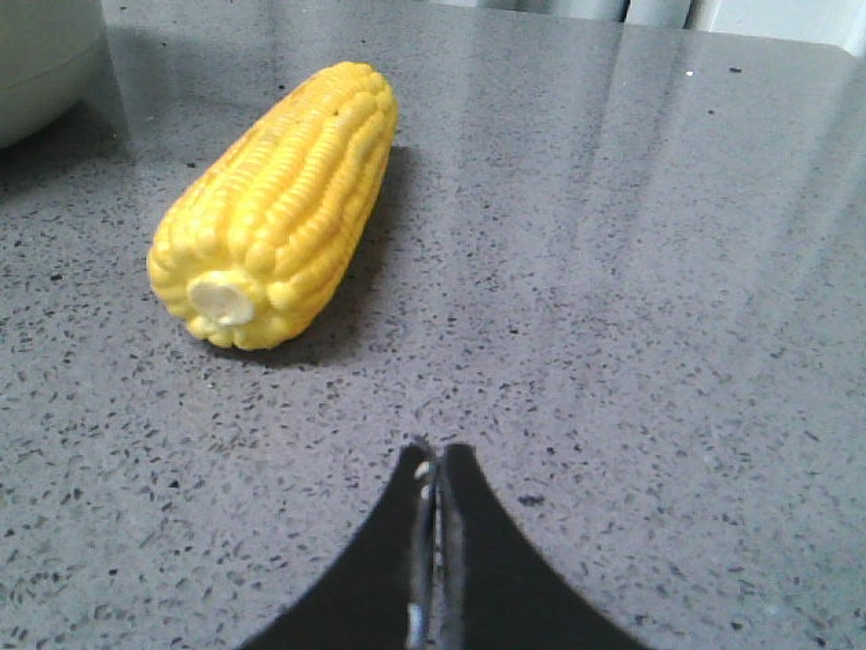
Hand cam up/down from the gripper axis for the corn: Up.
gripper approach distance the corn: 8.1 cm.
the corn lateral position vs fingertips: Left: 4.3 cm.
